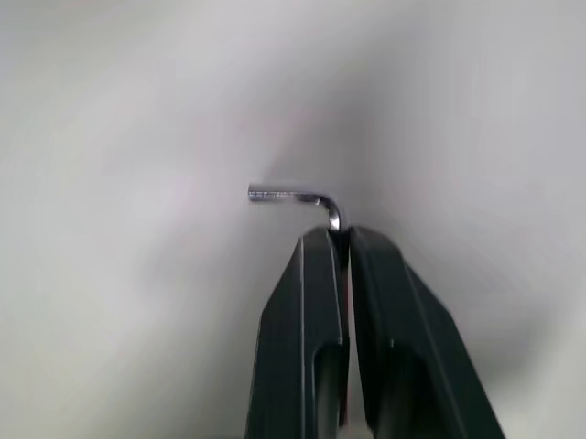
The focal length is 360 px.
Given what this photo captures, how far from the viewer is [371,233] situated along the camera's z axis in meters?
0.086

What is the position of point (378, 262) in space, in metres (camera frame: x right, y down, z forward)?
(0.018, 0.009, 0.073)

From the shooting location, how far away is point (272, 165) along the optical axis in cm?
11.8

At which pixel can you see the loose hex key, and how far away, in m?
(298, 198), 0.112 m

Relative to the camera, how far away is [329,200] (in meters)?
0.105

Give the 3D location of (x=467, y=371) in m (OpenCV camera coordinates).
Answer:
(0.029, 0.025, 0.058)

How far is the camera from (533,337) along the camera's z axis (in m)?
0.106

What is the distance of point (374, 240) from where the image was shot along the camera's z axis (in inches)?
3.20

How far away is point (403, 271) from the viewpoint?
0.071 metres

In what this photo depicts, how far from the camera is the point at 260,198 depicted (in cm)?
11.3

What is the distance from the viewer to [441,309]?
0.213 ft
